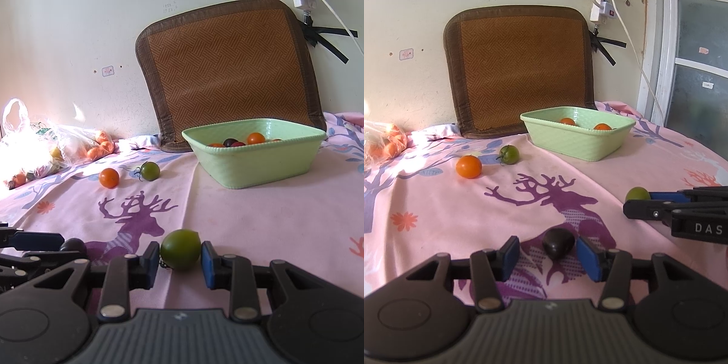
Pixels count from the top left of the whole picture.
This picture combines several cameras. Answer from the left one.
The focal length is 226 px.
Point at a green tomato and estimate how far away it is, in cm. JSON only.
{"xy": [181, 249], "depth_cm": 13.5}
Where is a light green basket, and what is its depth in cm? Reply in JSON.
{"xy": [257, 163], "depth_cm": 22.6}
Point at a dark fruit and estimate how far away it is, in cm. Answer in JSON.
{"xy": [73, 245], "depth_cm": 16.5}
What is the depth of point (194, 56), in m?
0.43
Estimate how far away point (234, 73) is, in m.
0.42
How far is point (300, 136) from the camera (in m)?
0.29
